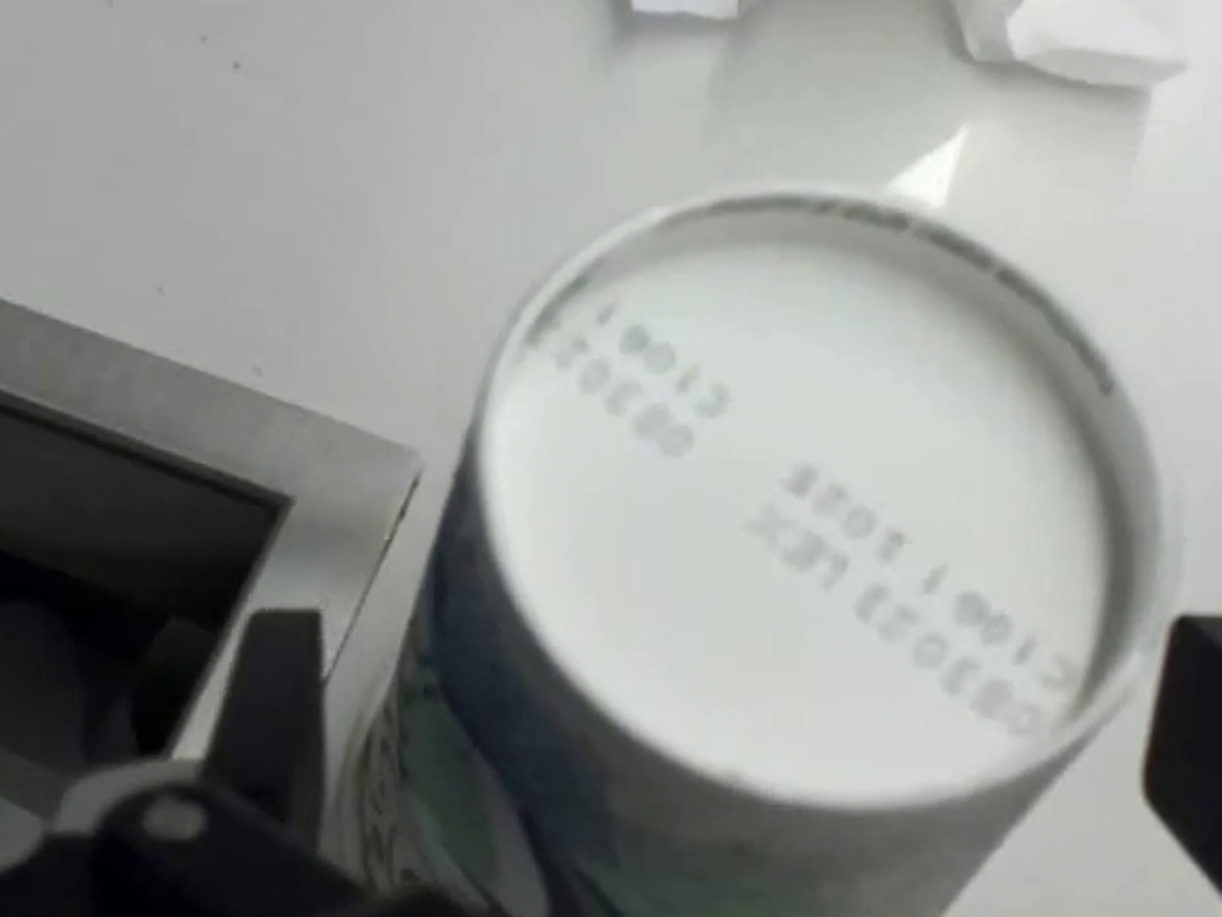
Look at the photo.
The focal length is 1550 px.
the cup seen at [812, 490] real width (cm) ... 6
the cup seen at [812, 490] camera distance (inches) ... 5
